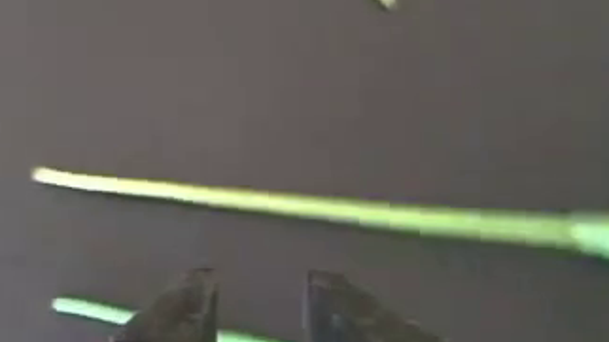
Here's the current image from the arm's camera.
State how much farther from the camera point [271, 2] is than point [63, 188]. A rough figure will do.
around 3 cm

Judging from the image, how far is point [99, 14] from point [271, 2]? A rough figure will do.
around 6 cm

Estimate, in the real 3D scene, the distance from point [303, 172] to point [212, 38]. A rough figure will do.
around 5 cm

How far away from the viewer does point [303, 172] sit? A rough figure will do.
around 20 cm

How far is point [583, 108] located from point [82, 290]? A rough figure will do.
around 18 cm

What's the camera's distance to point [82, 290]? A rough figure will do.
around 17 cm

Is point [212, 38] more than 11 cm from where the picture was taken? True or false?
true

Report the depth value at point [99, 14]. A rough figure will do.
around 20 cm

